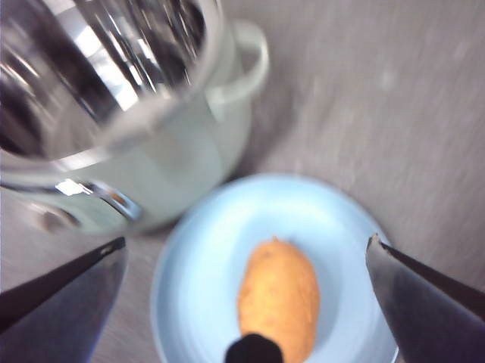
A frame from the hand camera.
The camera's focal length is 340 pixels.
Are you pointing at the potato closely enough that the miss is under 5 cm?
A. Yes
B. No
B. No
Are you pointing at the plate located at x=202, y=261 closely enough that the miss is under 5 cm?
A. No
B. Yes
A. No
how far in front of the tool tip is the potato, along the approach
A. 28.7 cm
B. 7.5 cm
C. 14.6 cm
B. 7.5 cm
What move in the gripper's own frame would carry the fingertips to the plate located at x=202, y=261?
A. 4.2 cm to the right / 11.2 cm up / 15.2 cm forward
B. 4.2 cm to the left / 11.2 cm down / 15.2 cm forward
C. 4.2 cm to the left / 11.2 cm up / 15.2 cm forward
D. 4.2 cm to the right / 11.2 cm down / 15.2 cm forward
B. 4.2 cm to the left / 11.2 cm down / 15.2 cm forward
